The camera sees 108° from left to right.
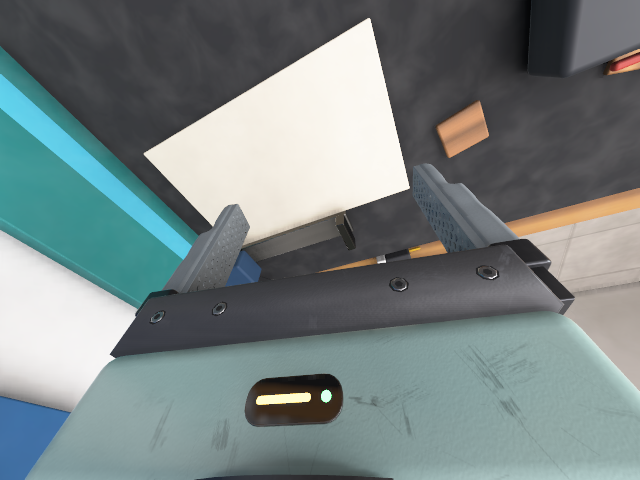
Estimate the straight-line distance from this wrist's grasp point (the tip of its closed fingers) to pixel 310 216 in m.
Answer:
0.271

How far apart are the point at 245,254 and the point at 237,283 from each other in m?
0.058

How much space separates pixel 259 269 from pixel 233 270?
6.1 cm

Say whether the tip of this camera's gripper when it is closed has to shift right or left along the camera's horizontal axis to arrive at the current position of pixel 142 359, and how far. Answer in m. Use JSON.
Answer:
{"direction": "left", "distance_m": 0.048}

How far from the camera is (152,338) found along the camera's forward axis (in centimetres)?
6.4

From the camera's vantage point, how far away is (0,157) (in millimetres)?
255

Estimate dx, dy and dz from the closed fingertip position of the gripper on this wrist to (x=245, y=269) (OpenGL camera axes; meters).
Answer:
(-0.140, -0.081, -0.278)

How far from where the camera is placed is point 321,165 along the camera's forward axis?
35.4cm

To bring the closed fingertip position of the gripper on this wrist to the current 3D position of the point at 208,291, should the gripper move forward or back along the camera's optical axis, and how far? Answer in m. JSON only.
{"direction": "back", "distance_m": 0.077}

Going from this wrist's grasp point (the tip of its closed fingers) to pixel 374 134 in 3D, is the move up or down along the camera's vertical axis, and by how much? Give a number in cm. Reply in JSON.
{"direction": "up", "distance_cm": 11.9}

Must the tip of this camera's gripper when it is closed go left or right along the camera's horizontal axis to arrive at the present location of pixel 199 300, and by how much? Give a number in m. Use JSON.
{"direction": "left", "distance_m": 0.040}

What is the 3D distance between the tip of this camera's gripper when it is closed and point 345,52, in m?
0.219

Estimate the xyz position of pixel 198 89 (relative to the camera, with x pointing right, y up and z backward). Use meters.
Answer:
(-0.158, 0.195, -0.300)

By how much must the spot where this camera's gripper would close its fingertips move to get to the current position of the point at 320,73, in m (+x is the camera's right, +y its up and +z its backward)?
(-0.002, 0.173, -0.127)

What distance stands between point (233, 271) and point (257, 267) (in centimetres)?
5.4

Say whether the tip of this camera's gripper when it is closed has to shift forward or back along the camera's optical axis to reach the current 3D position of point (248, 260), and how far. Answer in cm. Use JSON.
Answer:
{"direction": "forward", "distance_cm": 29.4}

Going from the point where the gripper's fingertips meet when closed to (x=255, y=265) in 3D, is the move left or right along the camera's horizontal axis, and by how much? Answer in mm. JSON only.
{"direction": "left", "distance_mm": 131}

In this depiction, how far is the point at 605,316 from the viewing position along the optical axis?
1.529 meters

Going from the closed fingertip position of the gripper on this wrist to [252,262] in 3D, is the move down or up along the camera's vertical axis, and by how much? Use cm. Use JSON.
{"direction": "down", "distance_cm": 7.1}

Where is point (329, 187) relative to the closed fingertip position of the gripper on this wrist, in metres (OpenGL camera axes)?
(0.013, 0.059, -0.228)
